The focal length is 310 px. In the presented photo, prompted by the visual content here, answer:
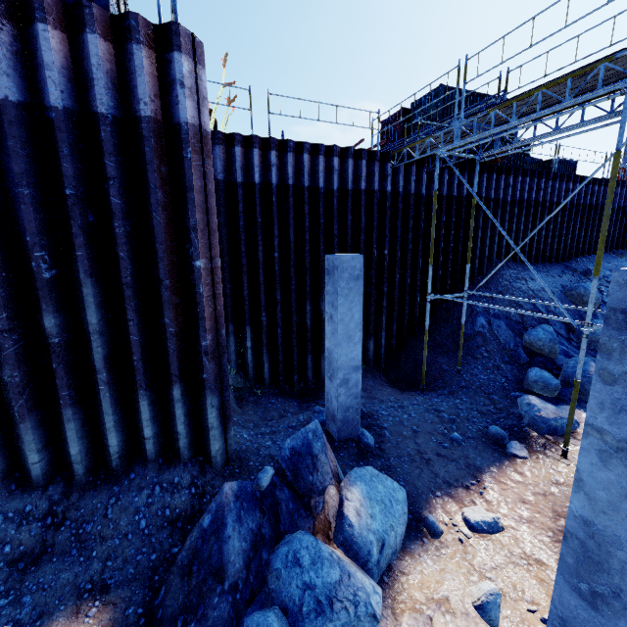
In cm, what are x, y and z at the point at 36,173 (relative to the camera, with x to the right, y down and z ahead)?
(-359, -181, 407)

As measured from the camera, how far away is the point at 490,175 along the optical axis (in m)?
12.4

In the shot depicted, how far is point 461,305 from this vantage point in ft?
40.7

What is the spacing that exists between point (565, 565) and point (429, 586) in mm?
2052

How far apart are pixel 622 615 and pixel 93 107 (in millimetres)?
7575

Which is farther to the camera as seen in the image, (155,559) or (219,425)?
(219,425)

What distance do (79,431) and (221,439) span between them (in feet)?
7.18

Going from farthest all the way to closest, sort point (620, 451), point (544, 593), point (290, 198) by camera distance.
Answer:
point (290, 198), point (544, 593), point (620, 451)

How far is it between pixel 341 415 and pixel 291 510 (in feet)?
9.65

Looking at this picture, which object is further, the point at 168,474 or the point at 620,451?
the point at 168,474

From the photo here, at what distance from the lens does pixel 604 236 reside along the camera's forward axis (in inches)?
211

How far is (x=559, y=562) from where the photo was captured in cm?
287

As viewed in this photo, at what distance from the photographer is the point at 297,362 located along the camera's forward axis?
34.5 feet

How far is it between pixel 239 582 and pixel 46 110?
244 inches

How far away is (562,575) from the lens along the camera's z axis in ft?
9.38

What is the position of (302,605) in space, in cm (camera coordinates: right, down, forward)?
(-12, 301, 322)

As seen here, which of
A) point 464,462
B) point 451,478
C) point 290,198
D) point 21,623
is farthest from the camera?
point 290,198

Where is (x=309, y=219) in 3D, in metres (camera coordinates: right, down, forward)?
(-0.14, -2.91, 9.74)

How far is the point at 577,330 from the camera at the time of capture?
37.8 feet

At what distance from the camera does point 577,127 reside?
681 centimetres

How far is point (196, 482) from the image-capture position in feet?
17.6

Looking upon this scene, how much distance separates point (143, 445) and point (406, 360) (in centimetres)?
923

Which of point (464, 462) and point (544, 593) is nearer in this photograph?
point (544, 593)
